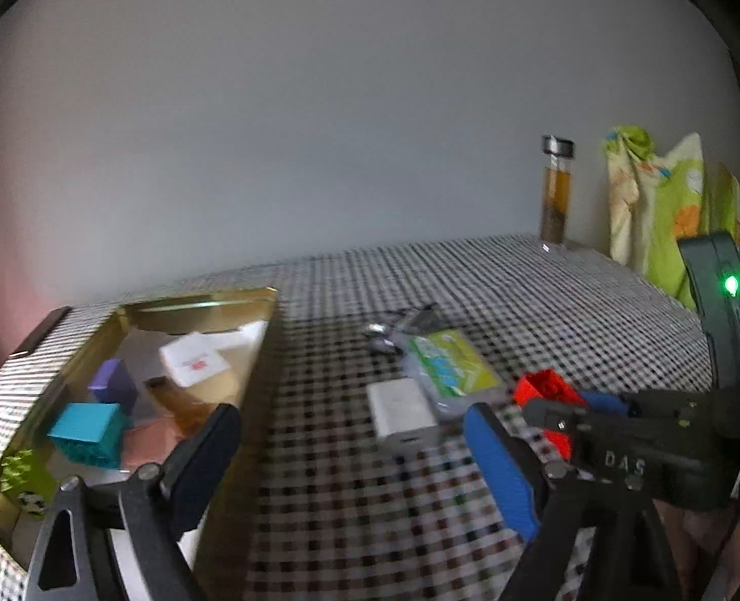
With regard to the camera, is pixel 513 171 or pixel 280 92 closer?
pixel 280 92

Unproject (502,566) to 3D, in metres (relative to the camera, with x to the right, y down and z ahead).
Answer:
(0.069, 0.129, 0.100)

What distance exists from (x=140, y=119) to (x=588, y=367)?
0.681 metres

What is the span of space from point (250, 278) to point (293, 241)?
10.3 centimetres

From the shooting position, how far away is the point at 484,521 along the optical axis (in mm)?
127

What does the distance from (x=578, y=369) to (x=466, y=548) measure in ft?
0.620

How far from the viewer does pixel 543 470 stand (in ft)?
0.216

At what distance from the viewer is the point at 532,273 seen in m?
0.417

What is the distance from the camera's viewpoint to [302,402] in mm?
216

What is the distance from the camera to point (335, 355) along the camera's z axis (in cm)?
26.5

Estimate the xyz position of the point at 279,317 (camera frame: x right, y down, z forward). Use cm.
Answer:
(-7.7, 1.4, 25.8)

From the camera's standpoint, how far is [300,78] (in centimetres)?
38.1

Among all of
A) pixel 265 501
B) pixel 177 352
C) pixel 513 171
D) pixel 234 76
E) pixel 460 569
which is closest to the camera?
pixel 460 569

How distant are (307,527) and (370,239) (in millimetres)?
455

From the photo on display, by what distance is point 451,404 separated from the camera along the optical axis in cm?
18.1

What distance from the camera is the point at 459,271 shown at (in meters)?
0.424

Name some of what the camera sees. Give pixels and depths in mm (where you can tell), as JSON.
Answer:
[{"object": "white box", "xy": [193, 364], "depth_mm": 204}, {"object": "purple block", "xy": [113, 382], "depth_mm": 172}, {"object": "green brick", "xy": [23, 476]}, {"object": "gold tin tray", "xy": [259, 361], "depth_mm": 188}, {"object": "teal brick", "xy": [89, 433]}]
